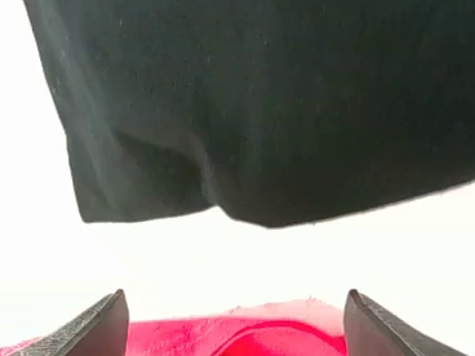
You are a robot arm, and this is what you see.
[request] Which way should the end effector shift to line up with the black t-shirt located at (291, 75), left or right? Use a full sentence.
[reply] The lateral correction needed for the black t-shirt located at (291, 75) is to the right.
[request] Along the line the hand is pointing, how far ahead of the fingertips does the black t-shirt located at (291, 75) lie? Use a full sentence.
[reply] Moving straight along its axis, the tool tip reaches the level of the black t-shirt located at (291, 75) after 3.4 cm.
